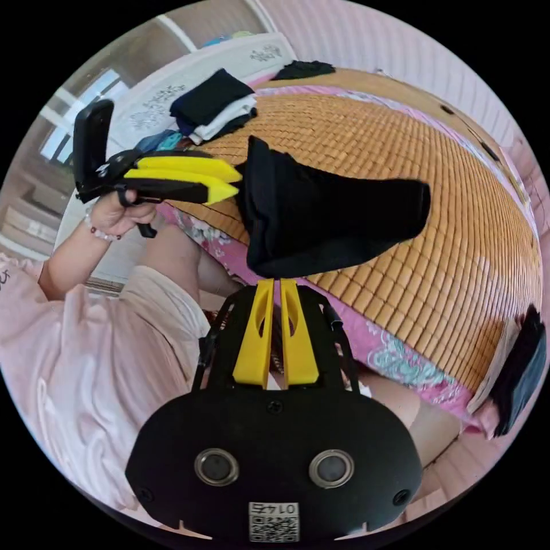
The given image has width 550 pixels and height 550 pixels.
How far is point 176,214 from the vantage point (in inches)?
15.30

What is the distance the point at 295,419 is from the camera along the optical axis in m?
0.039

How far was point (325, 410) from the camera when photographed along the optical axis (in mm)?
41

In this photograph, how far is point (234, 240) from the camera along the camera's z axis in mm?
306

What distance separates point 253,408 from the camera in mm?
43

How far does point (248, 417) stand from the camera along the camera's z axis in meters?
0.040

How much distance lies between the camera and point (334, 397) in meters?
0.044

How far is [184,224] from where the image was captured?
1.237 feet

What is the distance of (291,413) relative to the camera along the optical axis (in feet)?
0.135
